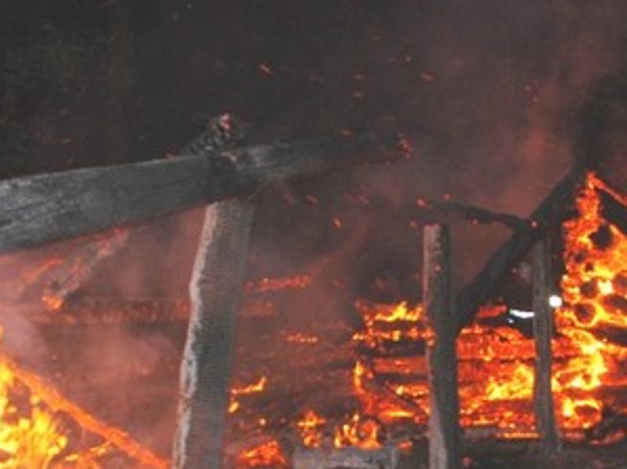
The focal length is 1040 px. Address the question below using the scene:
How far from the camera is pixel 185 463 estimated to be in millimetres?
4973

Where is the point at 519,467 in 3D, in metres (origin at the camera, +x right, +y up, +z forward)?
(1.69, -1.95, 8.47)

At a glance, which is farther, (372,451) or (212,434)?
(372,451)

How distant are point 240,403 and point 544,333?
263 cm

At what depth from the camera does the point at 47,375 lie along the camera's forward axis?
24.8ft

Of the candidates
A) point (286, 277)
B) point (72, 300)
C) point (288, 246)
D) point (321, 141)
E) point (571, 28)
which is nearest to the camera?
point (321, 141)

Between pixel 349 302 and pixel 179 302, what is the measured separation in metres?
2.22

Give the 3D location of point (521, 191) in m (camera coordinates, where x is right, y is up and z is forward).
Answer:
(2.70, 0.57, 13.44)

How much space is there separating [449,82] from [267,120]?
2618 millimetres

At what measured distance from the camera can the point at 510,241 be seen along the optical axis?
852 centimetres

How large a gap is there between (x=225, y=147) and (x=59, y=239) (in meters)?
1.11

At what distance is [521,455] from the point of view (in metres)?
8.85

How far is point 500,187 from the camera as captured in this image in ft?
44.6

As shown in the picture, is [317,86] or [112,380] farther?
[317,86]

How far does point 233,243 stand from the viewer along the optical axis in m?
5.20

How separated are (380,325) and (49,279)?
3.72 metres

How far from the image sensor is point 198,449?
16.4 feet

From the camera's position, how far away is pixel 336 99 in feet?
45.3

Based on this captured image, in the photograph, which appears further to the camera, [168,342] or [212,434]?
[168,342]

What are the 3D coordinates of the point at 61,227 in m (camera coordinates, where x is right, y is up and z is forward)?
(-0.90, 0.02, 4.19)

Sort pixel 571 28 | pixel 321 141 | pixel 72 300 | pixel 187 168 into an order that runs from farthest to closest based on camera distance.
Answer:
pixel 571 28 → pixel 72 300 → pixel 321 141 → pixel 187 168

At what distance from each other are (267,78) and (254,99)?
389mm

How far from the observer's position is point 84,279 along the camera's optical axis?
6.39 meters
